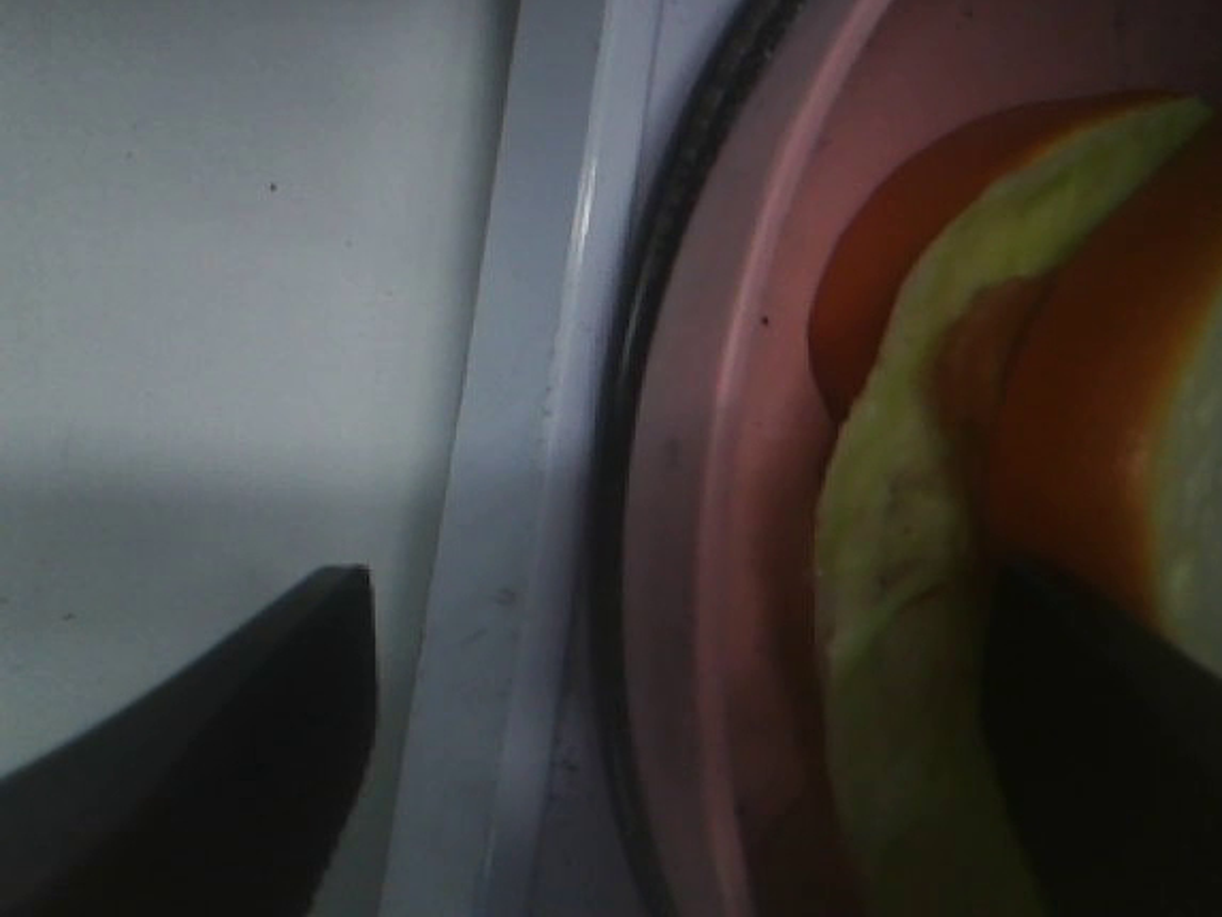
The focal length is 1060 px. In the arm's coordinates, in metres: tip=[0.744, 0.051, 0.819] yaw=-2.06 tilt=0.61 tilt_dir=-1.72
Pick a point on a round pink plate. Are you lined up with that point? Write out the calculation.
Round pink plate: at (726, 536)
Spot straight below the gripper: (684, 640)
Offset right in the picture ~ -0.001 m
Offset up in the picture ~ 0.015 m
Picture right, in the arm's axes = (cos(yaw), sin(yaw)) = (cos(-2.06), sin(-2.06)) = (-0.470, -0.883)
Picture up, in the arm's axes = (-sin(yaw), cos(yaw)) = (0.883, -0.470)
Move = offset right * picture right + offset up * picture up = -0.001 * (-0.470, -0.883) + 0.015 * (0.883, -0.470) = (0.014, -0.006) m
Goal = tip + move = (0.744, 0.051) + (0.014, -0.006) = (0.758, 0.045) m
Length of the move = sqrt(0.014**2 + (-0.006)**2) = 0.015 m
Lined up (within 0.02 m)? 0.015 < 0.02, so yes
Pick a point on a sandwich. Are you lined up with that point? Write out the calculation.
Sandwich: at (1067, 408)
Spot straight below the gripper: (684, 640)
Offset right in the picture ~ 0.048 m
Offset up in the picture ~ 0.023 m
Picture right, in the arm's axes = (cos(yaw), sin(yaw)) = (cos(-2.06), sin(-2.06)) = (-0.470, -0.883)
Picture up, in the arm's axes = (-sin(yaw), cos(yaw)) = (0.883, -0.470)
Move = offset right * picture right + offset up * picture up = 0.048 * (-0.470, -0.883) + 0.023 * (0.883, -0.470) = (-0.002, -0.053) m
Goal = tip + move = (0.744, 0.051) + (-0.002, -0.053) = (0.742, -0.002) m
Length of the move = sqrt((-0.002)**2 + (-0.053)**2) = 0.053 m
Lined up (within 0.02 m)? 0.053 >= 0.02, so no
